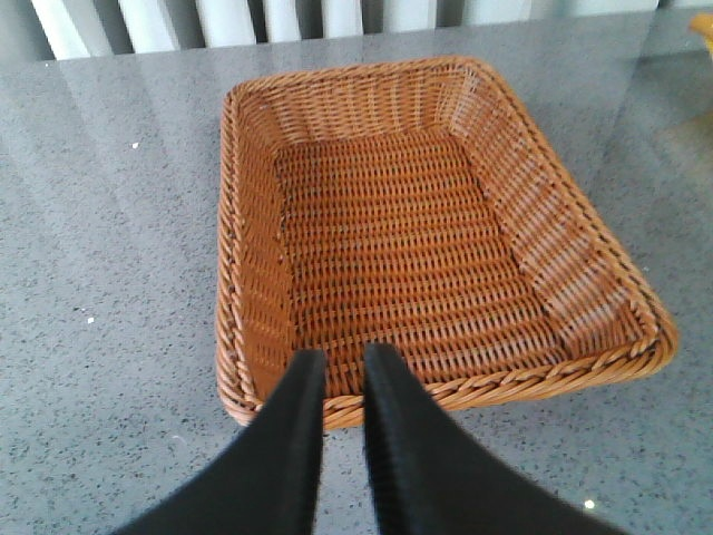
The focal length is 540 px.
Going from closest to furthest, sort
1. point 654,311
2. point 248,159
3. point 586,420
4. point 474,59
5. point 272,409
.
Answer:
point 272,409
point 654,311
point 586,420
point 248,159
point 474,59

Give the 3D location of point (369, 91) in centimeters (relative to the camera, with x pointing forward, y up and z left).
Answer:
(49.8, 13.7, -1.1)

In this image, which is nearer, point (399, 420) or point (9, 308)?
point (399, 420)

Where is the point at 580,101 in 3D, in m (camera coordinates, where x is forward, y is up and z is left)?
(0.569, 0.145, -0.231)

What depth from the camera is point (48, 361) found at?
36.0 centimetres

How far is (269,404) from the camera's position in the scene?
88 mm

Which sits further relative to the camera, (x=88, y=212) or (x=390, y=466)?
(x=88, y=212)

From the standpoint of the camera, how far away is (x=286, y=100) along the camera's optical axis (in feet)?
1.606

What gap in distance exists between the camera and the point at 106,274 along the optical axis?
411 mm

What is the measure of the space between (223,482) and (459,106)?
1.571 feet

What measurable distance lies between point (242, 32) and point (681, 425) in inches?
23.06

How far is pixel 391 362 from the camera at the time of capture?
0.103 m

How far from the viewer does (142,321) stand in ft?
1.250

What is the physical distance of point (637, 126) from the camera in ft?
1.755

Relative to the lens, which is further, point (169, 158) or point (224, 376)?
point (169, 158)

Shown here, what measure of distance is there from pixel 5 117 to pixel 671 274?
631 mm

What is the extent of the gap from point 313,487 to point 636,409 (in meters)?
0.306

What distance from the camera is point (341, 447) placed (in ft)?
1.035

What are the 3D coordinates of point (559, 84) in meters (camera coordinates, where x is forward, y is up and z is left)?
(0.595, 0.171, -0.219)

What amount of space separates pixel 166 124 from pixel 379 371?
511mm

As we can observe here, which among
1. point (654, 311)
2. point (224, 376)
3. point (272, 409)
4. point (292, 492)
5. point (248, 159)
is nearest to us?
point (292, 492)

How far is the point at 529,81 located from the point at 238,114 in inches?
13.00

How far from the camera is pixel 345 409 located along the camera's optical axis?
259 mm
